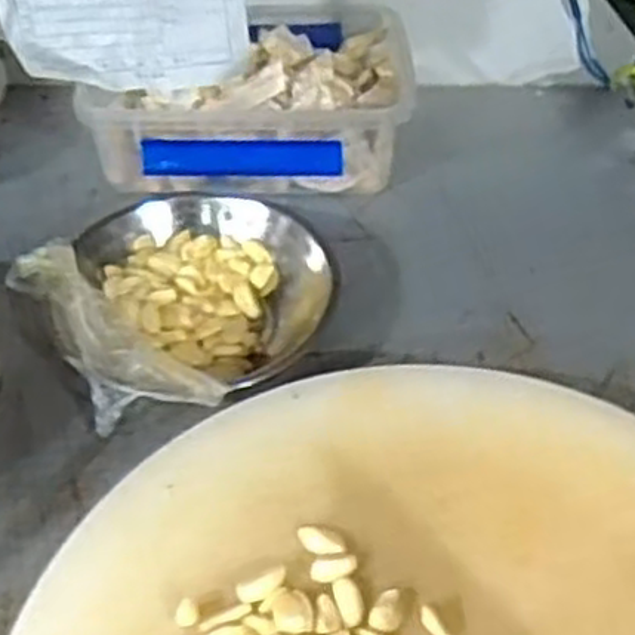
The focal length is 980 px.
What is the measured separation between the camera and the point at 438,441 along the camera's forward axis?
55.4 centimetres

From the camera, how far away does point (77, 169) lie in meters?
0.80

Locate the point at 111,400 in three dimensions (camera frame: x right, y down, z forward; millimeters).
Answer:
(-126, 51, 602)

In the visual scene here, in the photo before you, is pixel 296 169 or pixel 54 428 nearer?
pixel 54 428

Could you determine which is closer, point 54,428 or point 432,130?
point 54,428

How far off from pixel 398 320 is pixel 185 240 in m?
0.17

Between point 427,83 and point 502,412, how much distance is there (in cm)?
42.5

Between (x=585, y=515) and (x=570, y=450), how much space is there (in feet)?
0.14

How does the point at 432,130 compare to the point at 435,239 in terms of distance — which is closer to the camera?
the point at 435,239

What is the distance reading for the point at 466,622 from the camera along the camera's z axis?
1.590 feet

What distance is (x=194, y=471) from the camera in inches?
21.40

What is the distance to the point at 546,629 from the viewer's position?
1.574ft

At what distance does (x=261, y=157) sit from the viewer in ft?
2.47

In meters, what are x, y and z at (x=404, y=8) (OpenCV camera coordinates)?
(0.078, -0.278, 0.873)

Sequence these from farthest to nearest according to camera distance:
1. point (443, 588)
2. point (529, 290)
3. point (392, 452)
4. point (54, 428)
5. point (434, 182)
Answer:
1. point (434, 182)
2. point (529, 290)
3. point (54, 428)
4. point (392, 452)
5. point (443, 588)

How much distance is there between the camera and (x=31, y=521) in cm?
58.2

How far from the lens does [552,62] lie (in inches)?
34.31

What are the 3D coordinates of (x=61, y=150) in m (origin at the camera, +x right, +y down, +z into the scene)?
(-0.208, -0.136, 0.799)

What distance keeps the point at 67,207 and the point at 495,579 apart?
0.46 m

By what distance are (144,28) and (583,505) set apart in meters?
0.35

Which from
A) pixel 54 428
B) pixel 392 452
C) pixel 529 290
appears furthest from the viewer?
pixel 529 290

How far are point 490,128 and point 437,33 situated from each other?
0.11 m

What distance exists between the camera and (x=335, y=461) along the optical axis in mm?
546
